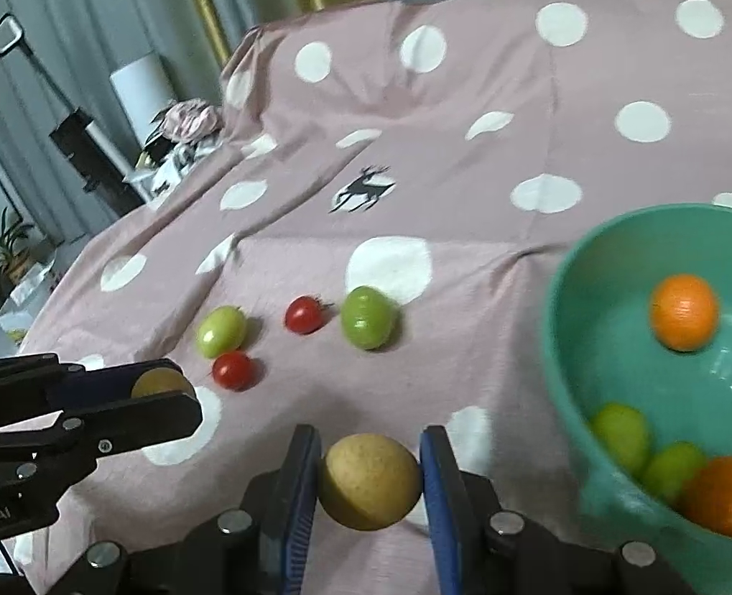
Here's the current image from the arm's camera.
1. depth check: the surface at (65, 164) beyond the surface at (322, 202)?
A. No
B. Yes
B
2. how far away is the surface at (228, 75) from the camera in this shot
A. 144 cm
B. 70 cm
B
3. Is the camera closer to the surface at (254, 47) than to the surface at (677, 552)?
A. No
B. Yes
A
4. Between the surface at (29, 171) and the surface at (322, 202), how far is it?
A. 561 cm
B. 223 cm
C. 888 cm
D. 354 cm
B
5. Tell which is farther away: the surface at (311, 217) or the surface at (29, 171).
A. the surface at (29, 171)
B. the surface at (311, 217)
A
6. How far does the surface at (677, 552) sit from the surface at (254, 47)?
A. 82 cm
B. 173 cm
A
